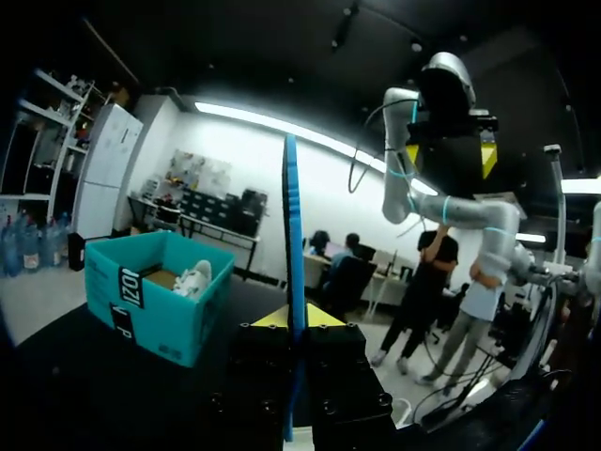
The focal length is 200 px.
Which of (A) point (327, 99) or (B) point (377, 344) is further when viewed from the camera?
(A) point (327, 99)

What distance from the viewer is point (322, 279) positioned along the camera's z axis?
98.70 inches

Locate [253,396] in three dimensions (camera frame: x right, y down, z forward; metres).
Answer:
(-0.016, 0.057, 0.049)

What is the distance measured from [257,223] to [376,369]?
7.645 feet

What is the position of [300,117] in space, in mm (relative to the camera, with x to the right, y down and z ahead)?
(2, -1811, 2832)

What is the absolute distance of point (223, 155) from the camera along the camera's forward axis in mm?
2988

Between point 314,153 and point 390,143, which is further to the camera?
point 314,153

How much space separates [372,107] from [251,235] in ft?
8.965

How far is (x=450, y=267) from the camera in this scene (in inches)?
49.95

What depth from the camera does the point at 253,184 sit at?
3.069m

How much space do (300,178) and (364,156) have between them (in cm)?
111.2

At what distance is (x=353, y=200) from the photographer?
10.928 ft

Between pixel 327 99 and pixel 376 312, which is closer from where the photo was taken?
pixel 327 99

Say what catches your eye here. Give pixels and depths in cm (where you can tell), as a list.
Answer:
- shoebox (154, 301): 24.3 cm
- thin blue strip (292, 235)

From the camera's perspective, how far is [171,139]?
2834 mm

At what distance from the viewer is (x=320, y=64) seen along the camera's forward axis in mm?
1991

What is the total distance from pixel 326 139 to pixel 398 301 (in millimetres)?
3334

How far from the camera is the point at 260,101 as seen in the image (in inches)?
107.54
